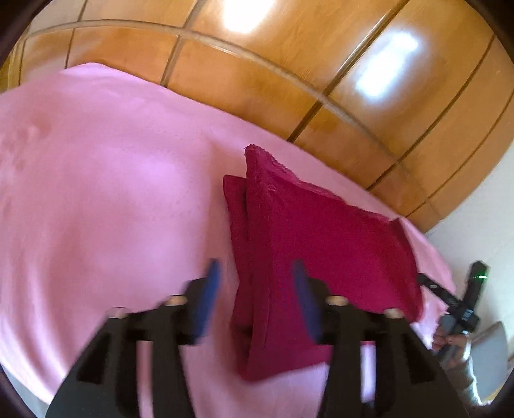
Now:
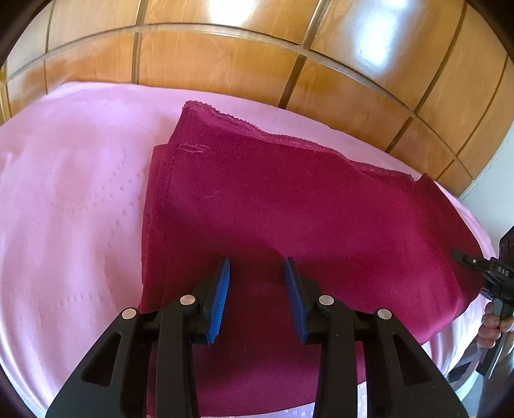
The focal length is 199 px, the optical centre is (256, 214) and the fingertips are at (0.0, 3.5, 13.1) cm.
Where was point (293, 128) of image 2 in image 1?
[304, 168]
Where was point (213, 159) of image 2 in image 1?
[278, 198]
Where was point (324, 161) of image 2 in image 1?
[333, 205]
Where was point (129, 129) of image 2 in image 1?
[180, 144]
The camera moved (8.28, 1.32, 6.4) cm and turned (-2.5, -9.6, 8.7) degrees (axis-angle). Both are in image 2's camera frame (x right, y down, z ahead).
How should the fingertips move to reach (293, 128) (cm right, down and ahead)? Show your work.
Same point in image 1: (304, 168)
Lens distortion: small
Corrected for the turn = (304, 168) rotated by (2.5, 9.6, -8.7) degrees = (333, 146)
Parallax in x = 333 - 293 = 40 px
Pixels from centre = 333 - 256 = 77 px
Depth = (focal length · move right - pixels from centre · move ahead) / parallax = (199 · 8.28 - 77 · 6.4) / 40 = (1647.72 - 492.8) / 40 = 1154.92 / 40 = 28.9 cm
Right of the camera ≈ 5.8 cm
Down from the camera ≈ -13.6 cm
Offset = (right, down, depth) - fingertips = (5.8, -13.6, 28.9) - (0.0, 3.5, 13.1) = (5.8, -17.1, 15.8) cm
Between the fingers? no
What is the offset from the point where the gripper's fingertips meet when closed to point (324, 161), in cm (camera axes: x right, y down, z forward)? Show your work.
Same point in image 1: (333, 205)
Lens distortion: small
Corrected for the turn = (333, 205) rotated by (2.5, 9.6, -8.7) degrees = (371, 180)
Parallax in x = 371 - 324 = 47 px
Pixels from centre = 371 - 256 = 115 px
Depth = (focal length · move right - pixels from centre · move ahead) / parallax = (199 · 8.28 - 115 · 6.4) / 47 = (1647.72 - 736) / 47 = 911.72 / 47 = 19.4 cm
Right of the camera ≈ 7.0 cm
Down from the camera ≈ -5.6 cm
Offset = (right, down, depth) - fingertips = (7.0, -5.6, 19.4) - (0.0, 3.5, 13.1) = (7.0, -9.1, 6.3) cm
Between the fingers? no
